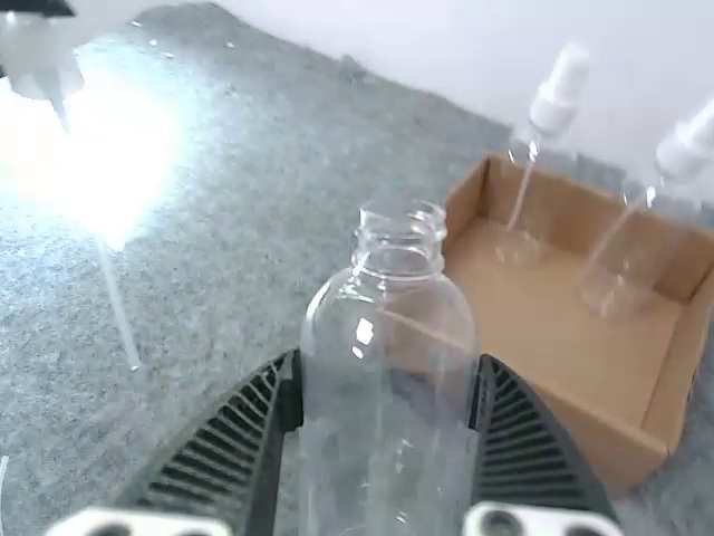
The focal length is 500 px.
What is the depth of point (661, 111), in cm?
37.2
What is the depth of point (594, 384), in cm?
27.9
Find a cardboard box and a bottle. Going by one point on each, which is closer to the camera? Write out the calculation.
Cardboard box: pixel (616, 380), depth ≈ 28.0 cm
Bottle: pixel (391, 343), depth ≈ 11.4 cm
Depths: 11.4 < 28.0
Closer: bottle
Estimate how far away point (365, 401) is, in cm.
11.8
